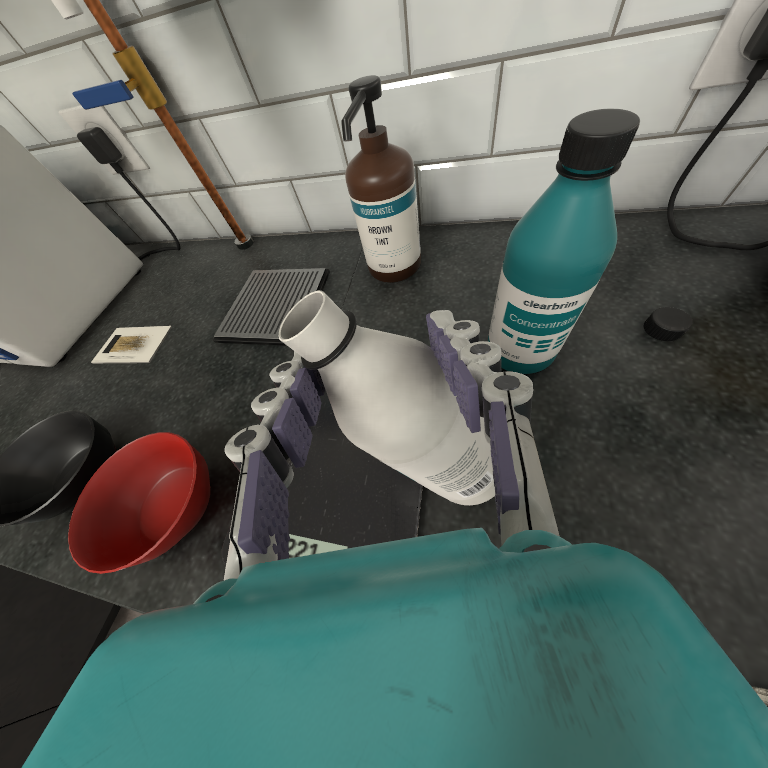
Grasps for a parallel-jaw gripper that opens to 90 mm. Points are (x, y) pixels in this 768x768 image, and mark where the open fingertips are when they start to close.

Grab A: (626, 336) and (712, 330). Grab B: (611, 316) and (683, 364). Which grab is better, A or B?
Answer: A

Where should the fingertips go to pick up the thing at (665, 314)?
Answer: [[635, 314], [694, 341]]

